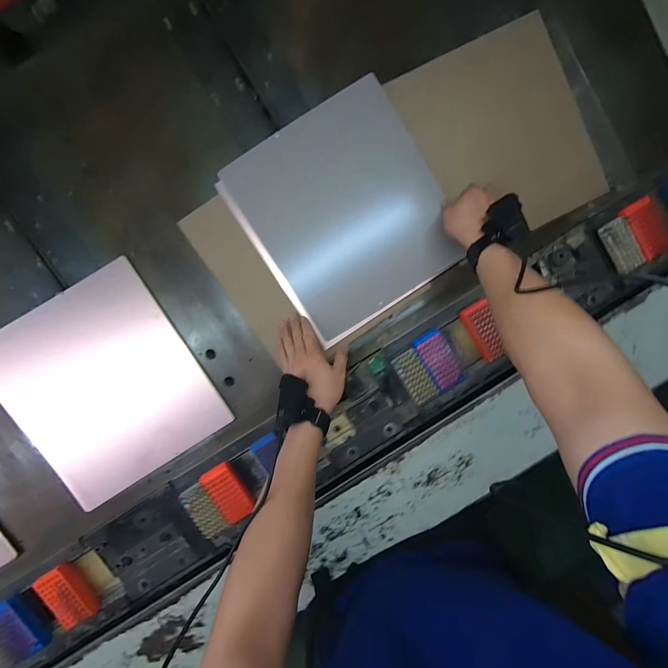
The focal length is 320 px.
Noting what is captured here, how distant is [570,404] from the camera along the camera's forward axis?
301 mm

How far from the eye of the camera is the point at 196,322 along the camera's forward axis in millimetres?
596

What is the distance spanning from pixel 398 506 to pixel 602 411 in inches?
16.45

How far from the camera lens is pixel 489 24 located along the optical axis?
59.0cm

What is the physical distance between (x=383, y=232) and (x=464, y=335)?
0.269m

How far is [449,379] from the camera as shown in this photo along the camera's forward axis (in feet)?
2.003

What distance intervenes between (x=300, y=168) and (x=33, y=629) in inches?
40.72

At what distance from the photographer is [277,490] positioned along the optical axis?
1.318 feet

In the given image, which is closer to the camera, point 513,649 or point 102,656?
point 513,649

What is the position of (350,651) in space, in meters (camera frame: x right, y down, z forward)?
(0.028, 0.534, 0.534)

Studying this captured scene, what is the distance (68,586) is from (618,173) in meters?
1.355

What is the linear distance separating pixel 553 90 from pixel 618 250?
0.321 metres

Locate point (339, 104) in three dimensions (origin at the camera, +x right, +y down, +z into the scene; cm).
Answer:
(0.9, -40.3, 55.8)

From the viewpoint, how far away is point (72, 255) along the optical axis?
0.576 meters

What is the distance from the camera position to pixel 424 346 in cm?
60.4

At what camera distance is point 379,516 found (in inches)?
22.99

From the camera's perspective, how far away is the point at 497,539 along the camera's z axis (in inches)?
22.95

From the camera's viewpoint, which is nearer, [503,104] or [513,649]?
[513,649]

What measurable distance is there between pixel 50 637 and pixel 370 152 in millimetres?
1129

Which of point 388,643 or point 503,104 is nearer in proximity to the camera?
point 388,643

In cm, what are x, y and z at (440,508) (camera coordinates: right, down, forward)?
(19.9, 32.5, 59.3)
